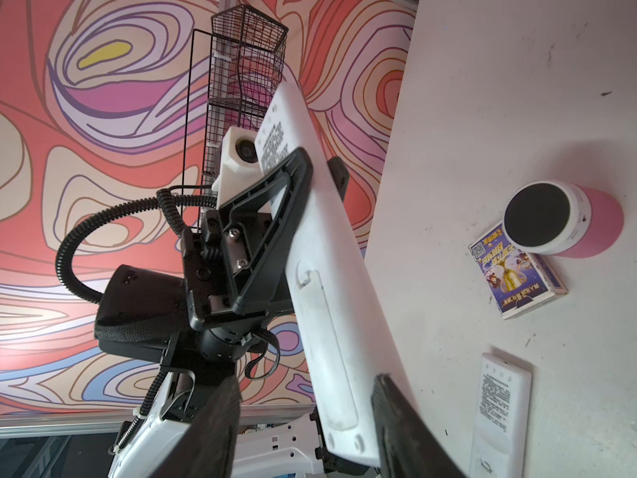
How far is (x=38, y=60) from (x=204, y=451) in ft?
2.32

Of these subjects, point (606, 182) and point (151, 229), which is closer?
point (606, 182)

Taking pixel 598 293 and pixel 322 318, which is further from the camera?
pixel 598 293

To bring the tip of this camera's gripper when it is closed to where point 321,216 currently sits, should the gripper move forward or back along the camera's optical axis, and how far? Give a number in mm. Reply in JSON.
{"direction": "forward", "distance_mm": 31}

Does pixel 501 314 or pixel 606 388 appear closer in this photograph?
pixel 606 388

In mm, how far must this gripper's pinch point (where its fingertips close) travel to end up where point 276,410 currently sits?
783

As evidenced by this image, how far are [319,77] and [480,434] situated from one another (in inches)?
25.05

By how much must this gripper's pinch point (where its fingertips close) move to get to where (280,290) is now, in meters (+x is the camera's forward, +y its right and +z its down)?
(0.059, -0.017, -0.023)

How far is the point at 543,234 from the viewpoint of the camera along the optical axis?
0.24 meters

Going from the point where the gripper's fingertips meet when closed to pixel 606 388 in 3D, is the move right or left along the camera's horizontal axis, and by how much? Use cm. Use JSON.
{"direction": "right", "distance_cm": 24.4}

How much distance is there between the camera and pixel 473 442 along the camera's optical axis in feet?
1.04

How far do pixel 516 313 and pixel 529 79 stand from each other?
252 mm

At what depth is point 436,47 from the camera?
48.2 cm

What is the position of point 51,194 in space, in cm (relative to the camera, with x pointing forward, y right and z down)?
(50.5, -53.1, -8.4)

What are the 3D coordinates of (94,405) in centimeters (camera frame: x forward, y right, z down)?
(63.0, -54.9, 38.2)

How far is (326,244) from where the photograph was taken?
121 millimetres

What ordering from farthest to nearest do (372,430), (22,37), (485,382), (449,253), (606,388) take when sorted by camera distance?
(22,37)
(449,253)
(485,382)
(606,388)
(372,430)

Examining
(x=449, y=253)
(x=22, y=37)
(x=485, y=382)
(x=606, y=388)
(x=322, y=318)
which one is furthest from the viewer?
(x=22, y=37)

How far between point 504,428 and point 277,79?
24.30 inches

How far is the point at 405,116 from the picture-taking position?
550 millimetres

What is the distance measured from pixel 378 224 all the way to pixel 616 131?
38.5cm

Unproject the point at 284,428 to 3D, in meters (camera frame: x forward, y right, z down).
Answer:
(0.409, -0.054, 0.273)

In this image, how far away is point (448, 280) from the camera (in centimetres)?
40.1

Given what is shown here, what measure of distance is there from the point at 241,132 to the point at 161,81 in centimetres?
44.3

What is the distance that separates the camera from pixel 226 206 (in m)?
0.17

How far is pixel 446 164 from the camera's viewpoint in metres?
0.43

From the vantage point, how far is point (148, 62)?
49.8 centimetres
